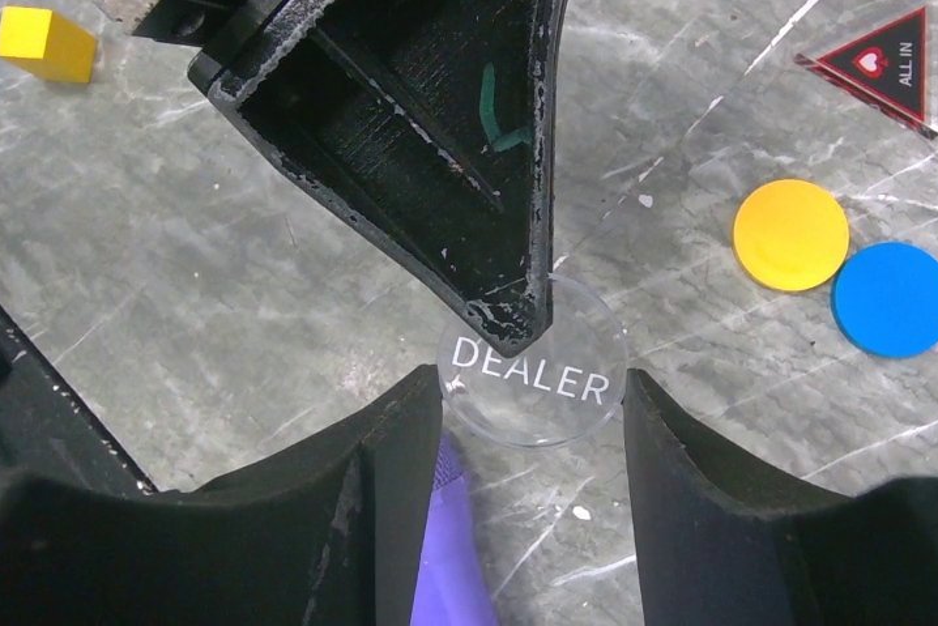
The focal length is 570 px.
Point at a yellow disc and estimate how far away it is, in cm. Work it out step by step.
Pixel: (791, 239)
Edge pixels: (733, 235), (848, 235)
Span in the image = 848 − 733 = 115 px
True span ≈ 4.9 cm
Distance from the camera = focal length × true span / span in the image = 570 × 4.9 / 115 = 24.3 cm
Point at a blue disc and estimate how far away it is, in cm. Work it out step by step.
Pixel: (891, 292)
Edge pixels: (893, 242), (893, 357)
Span in the image = 357 − 242 = 115 px
True span ≈ 5.0 cm
Distance from the camera = focal length × true span / span in the image = 570 × 5.0 / 115 = 24.8 cm
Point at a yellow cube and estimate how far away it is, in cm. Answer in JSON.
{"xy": [45, 43], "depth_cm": 26.4}
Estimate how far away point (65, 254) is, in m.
0.279
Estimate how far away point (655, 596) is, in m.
0.093
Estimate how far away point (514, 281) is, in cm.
13.2
